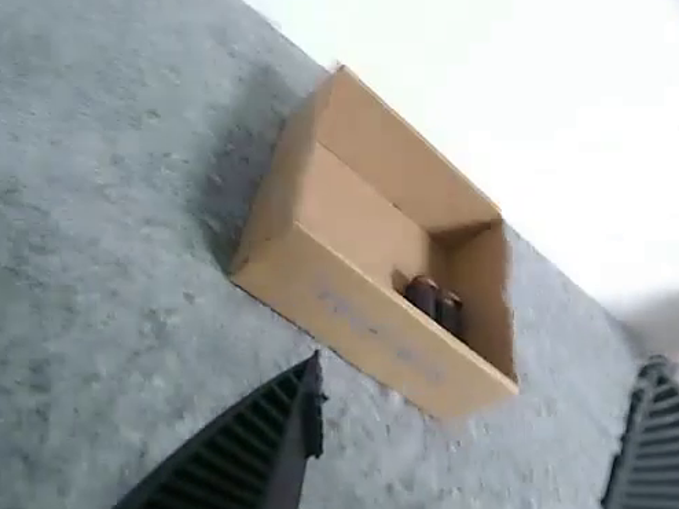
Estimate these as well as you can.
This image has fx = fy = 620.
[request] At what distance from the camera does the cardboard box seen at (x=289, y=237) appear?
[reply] 263 mm
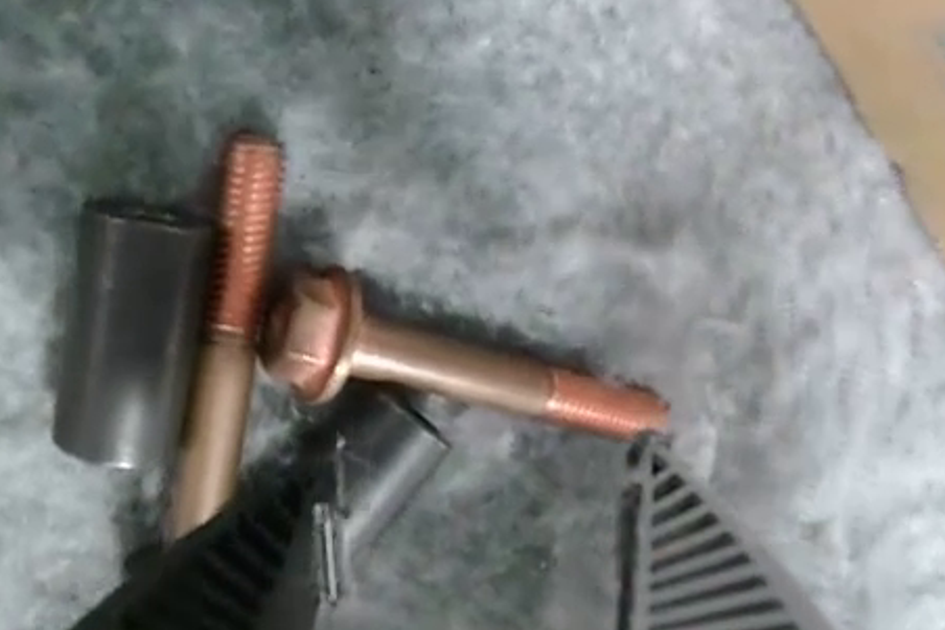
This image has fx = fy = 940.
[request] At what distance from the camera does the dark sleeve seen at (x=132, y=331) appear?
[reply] 126 mm
